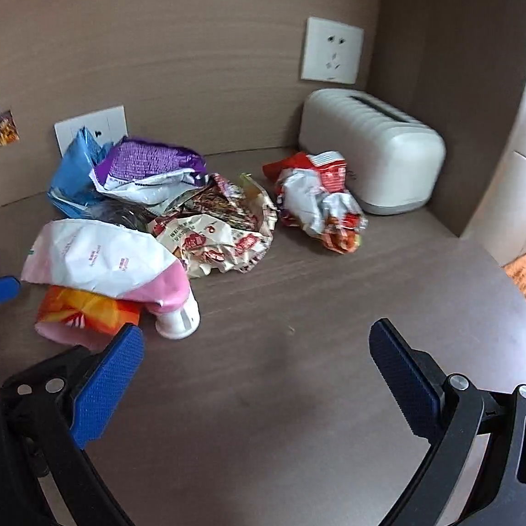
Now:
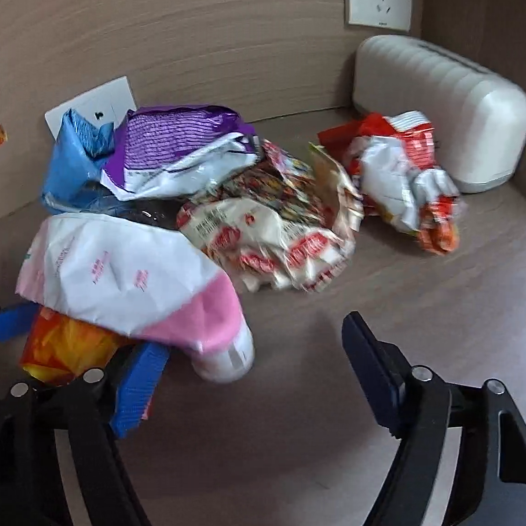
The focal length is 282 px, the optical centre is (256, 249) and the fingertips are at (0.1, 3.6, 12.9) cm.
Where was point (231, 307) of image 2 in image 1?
[182, 281]
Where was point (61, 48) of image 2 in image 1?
[76, 73]
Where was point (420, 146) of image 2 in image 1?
[333, 176]
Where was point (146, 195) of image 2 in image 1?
[118, 196]
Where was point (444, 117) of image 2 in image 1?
[361, 155]
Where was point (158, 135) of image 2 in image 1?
[138, 158]
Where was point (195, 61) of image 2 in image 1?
[176, 101]
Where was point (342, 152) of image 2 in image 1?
[276, 180]
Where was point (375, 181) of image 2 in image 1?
[293, 200]
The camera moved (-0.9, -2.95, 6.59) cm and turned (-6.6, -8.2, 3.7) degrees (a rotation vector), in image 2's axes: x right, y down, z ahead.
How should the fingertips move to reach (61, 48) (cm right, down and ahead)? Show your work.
Same point in image 1: (76, 73)
Lens distortion: too large to triangulate
Estimated depth ≈ 14.5 cm
Right of the camera ≈ -16.3 cm
Down from the camera ≈ -16.8 cm
From the fingertips = (right, down, depth) - fingertips = (-16.3, -16.8, 14.5) - (0.1, 3.6, 12.9) = (-16.4, -20.4, 1.6) cm
Between the fingers? no
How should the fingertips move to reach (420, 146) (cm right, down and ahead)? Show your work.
Same point in image 1: (333, 176)
Lens distortion: too large to triangulate
Estimated depth ≈ 14.4 cm
Right of the camera ≈ 10.2 cm
Down from the camera ≈ -6.4 cm
From the fingertips = (right, down, depth) - fingertips = (10.2, -6.4, 14.4) - (0.1, 3.6, 12.9) = (10.1, -10.0, 1.5) cm
Between the fingers? no
